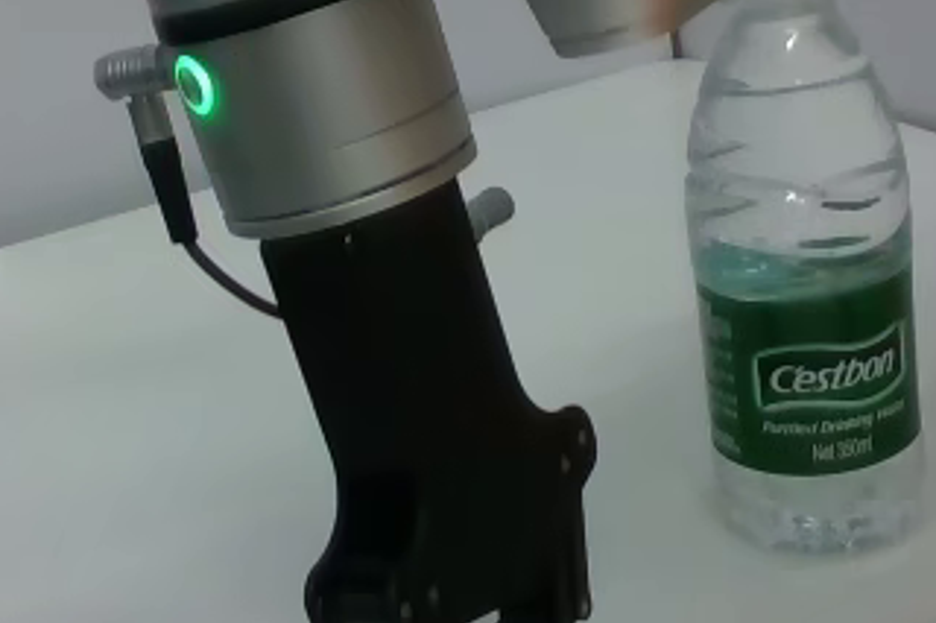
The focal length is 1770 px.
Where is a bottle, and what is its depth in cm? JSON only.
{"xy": [794, 147], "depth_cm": 46.0}
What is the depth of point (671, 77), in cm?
97.8
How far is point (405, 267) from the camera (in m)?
0.363
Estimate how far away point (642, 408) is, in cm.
61.9
